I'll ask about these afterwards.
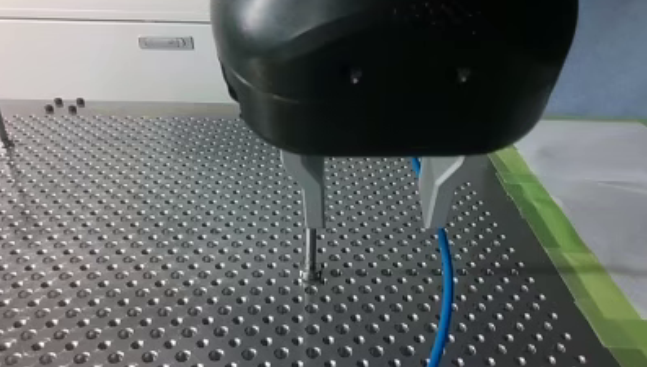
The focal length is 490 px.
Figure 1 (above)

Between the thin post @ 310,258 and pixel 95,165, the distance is 0.294 metres.
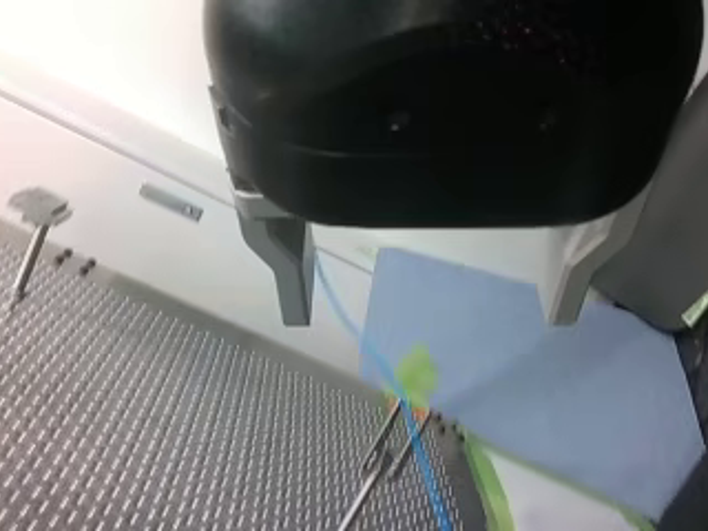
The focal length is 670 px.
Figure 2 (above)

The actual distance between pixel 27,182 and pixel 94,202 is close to 0.118 metres.
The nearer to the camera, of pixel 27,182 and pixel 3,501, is pixel 3,501.
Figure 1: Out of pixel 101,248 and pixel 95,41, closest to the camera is pixel 101,248.
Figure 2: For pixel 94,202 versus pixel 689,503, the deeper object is pixel 94,202.
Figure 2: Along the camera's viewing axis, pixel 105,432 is 0.568 metres out.
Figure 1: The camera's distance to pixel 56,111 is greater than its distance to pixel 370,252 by 0.259 metres.
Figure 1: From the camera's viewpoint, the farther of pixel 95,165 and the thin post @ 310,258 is pixel 95,165.
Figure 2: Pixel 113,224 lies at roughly 1.295 metres from the camera.
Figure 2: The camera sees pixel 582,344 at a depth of 1.314 metres.
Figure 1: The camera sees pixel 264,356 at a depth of 0.306 metres.
